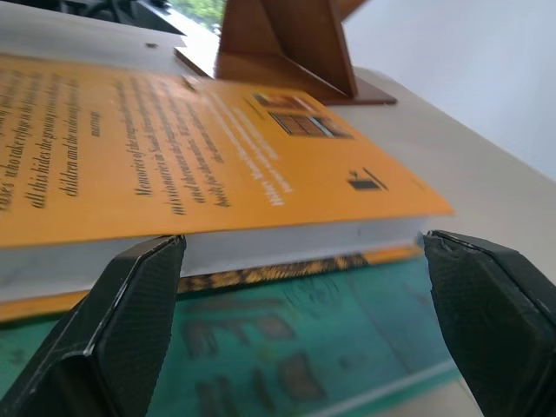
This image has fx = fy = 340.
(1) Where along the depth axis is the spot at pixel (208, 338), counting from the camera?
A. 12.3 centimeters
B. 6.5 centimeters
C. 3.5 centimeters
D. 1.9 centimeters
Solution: A.
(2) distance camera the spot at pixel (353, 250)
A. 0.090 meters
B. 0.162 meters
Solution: B.
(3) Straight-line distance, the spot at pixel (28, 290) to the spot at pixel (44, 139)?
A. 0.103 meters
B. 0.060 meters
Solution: B.
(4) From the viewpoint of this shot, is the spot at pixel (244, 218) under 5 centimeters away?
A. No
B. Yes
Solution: A.
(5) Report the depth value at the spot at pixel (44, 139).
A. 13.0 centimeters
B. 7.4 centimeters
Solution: A.
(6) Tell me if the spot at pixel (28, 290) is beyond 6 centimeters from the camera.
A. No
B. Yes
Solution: B.
